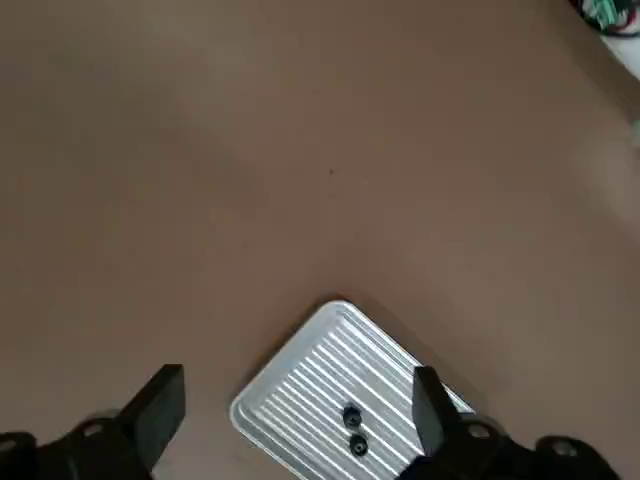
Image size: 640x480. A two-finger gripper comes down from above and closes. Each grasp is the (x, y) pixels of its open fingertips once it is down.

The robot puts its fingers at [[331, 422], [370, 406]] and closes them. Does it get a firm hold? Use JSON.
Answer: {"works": true}

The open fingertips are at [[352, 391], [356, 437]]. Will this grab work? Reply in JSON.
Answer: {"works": false, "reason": "blocked"}

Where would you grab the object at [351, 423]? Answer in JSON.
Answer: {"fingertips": [[332, 418], [370, 411]]}

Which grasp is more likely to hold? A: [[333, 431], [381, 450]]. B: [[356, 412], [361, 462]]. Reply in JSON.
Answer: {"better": "A", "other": "blocked"}

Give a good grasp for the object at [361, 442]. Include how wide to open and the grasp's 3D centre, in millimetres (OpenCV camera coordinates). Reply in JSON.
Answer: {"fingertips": [[340, 444], [375, 437]], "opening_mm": 42, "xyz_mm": [43, 233, 460]}

